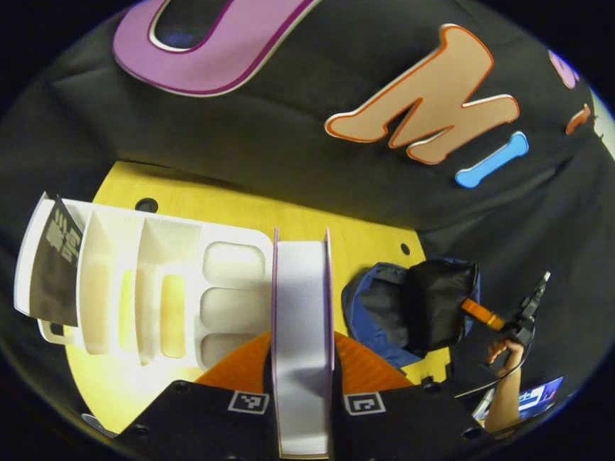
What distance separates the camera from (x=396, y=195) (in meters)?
0.584

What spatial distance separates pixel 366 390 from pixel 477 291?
491 mm

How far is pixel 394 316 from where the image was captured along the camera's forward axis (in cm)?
60.8

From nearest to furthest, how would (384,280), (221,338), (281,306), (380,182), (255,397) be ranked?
1. (255,397)
2. (281,306)
3. (221,338)
4. (380,182)
5. (384,280)

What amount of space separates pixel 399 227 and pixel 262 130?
27.17 inches

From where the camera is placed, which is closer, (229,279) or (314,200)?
(229,279)

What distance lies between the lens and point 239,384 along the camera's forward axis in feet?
0.243

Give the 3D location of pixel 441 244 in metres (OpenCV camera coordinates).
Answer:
(0.611, 0.066, 0.909)

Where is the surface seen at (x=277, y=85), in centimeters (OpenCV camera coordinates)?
(-3.9, -22.5, 24.8)

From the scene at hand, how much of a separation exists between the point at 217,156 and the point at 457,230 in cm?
96.4

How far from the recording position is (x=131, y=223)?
0.254 meters

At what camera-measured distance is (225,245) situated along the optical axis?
309 millimetres

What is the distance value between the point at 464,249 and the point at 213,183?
105.2 cm

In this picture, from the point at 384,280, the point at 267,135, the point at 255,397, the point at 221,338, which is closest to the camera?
the point at 255,397

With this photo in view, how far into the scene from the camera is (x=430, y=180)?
1.713ft

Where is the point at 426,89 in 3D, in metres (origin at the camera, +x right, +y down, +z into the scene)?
(0.171, -0.233, 0.237)

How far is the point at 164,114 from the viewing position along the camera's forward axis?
0.852ft

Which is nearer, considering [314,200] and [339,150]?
[339,150]

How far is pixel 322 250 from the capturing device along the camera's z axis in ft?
0.439

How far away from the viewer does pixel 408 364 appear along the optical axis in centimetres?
45.2

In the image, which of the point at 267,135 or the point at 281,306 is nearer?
the point at 281,306

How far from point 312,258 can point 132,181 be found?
0.530 meters

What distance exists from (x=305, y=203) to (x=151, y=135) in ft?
1.402
